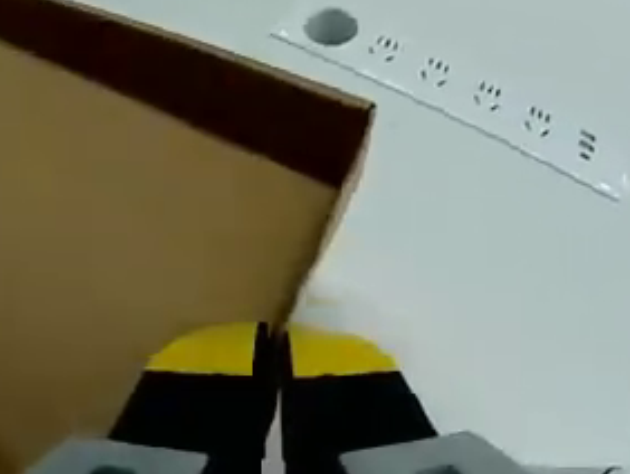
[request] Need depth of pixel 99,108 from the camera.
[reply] 186 millimeters
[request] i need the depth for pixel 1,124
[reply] 180 millimeters
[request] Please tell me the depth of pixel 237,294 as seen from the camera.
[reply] 159 millimeters
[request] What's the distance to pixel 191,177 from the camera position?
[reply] 176 millimeters
